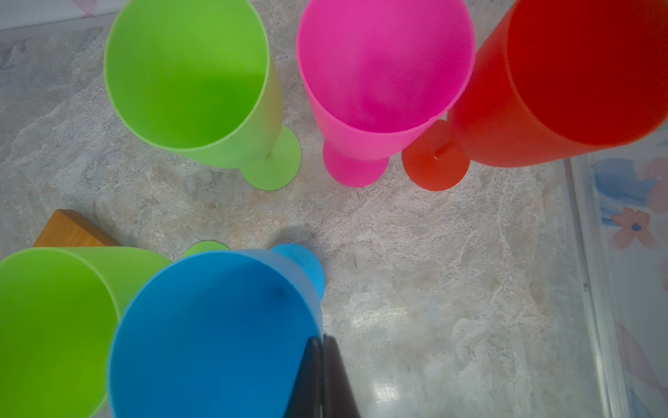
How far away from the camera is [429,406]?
26.8cm

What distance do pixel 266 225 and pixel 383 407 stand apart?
22.4cm

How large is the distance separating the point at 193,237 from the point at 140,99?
177 millimetres

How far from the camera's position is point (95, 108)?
0.28 m

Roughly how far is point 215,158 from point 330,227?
0.535ft

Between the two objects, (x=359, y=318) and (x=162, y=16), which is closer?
(x=162, y=16)

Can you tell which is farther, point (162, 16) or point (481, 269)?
point (481, 269)

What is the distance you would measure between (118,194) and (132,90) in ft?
0.70

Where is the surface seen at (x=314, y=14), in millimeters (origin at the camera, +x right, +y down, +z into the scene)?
(-10, -92, 124)

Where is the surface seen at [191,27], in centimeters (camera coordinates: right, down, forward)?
(-8.4, -10.0, 14.1)

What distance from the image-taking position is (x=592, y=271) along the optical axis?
0.30 meters

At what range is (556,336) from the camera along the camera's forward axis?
27.4 cm

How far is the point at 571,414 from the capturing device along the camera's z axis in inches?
10.62

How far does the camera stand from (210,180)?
11.02 inches

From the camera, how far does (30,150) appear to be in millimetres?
279

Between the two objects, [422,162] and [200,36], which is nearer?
[200,36]

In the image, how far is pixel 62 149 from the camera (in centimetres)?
28.0

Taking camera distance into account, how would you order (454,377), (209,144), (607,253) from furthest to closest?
(607,253)
(454,377)
(209,144)

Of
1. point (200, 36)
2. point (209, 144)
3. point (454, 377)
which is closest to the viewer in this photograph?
point (209, 144)

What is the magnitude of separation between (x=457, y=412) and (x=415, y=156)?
0.855 feet

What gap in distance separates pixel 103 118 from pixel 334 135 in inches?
12.60

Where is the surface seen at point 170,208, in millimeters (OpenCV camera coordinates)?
(-190, 0, 277)

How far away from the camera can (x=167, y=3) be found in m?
0.13
